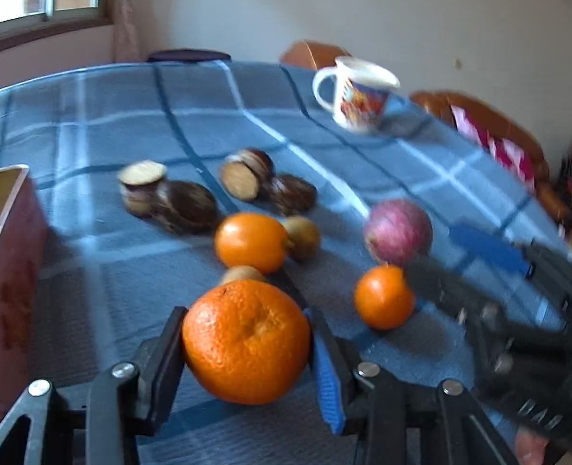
(1) which one is more distant the purple-red round fruit at (397, 232) or point (369, 94)
Solution: point (369, 94)
(2) which one is more distant the printed mug at (358, 100) or the blue checked tablecloth at (101, 141)
Solution: the printed mug
(3) which one is more distant point (30, 53) or point (360, 189)
Solution: point (30, 53)
